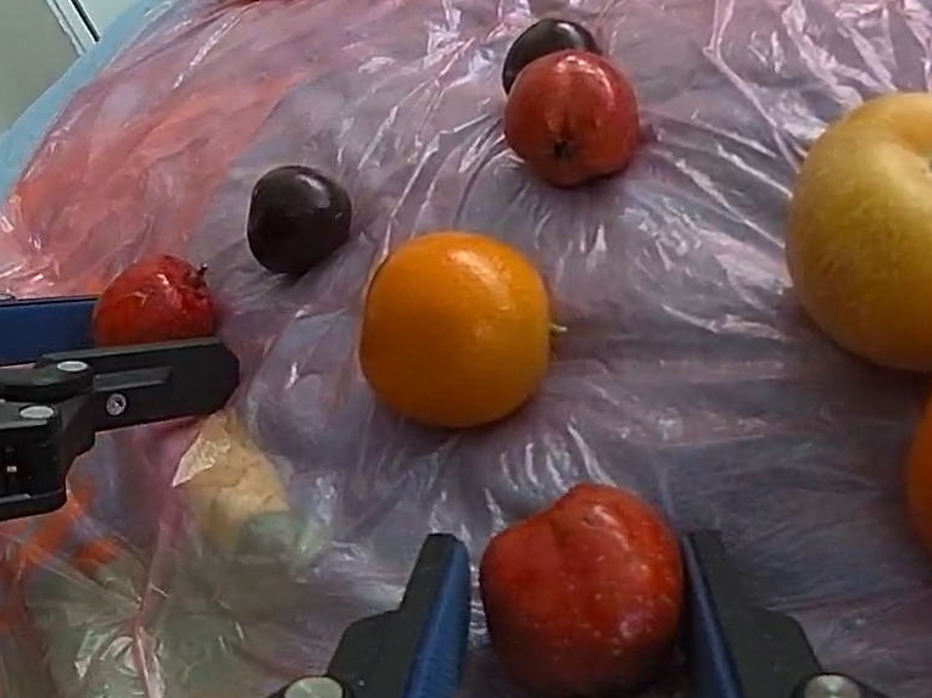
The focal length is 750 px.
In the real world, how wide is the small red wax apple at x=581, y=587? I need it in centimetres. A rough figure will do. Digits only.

3

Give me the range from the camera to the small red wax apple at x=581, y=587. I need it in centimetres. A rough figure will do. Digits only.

10

